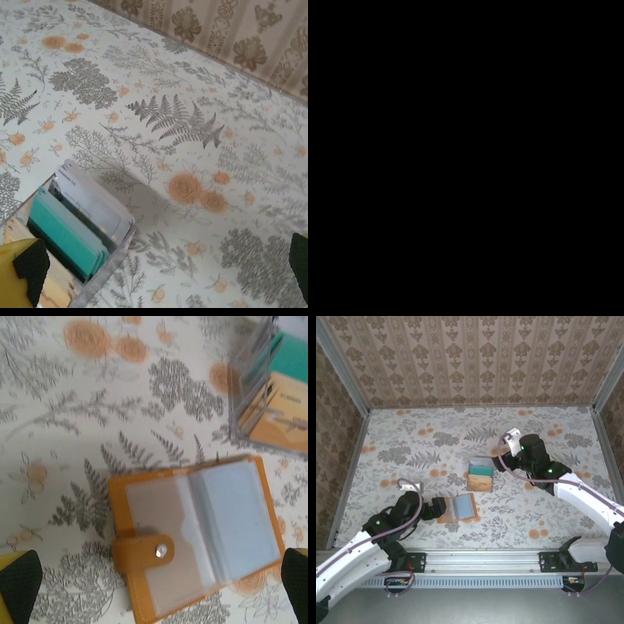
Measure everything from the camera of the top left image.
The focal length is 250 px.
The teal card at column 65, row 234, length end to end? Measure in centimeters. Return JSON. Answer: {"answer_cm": 9.1}
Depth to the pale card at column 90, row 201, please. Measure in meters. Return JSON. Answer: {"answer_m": 0.238}
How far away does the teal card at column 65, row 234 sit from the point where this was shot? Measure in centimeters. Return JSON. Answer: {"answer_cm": 22.8}
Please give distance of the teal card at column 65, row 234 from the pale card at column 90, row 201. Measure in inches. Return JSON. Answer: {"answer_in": 1.4}
